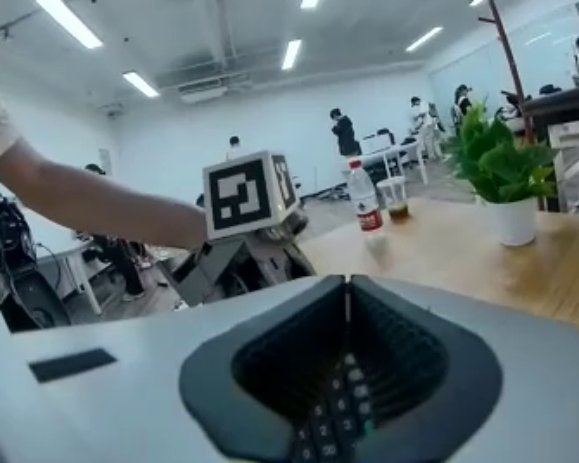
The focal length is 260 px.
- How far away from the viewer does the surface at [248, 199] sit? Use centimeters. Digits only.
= 21.8
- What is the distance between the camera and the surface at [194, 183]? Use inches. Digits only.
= 235.5
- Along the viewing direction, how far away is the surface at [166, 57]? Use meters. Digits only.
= 4.095
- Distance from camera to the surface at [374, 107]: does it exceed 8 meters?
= no
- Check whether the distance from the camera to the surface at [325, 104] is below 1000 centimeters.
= yes
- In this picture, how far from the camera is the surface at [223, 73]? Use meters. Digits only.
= 4.937
